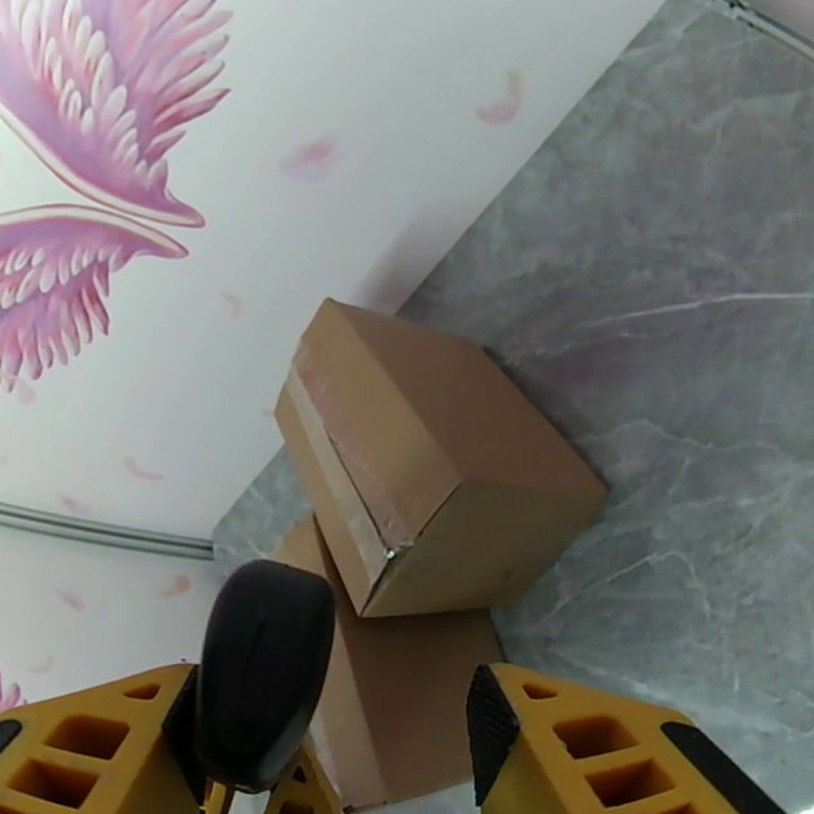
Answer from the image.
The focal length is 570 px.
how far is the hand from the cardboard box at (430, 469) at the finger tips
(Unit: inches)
approx. 9.6 in

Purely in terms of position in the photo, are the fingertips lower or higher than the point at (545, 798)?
higher

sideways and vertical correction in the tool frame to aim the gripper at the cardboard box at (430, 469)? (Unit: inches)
right by 2.1 in and down by 3.9 in

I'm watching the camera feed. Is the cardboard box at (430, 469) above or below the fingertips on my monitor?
above

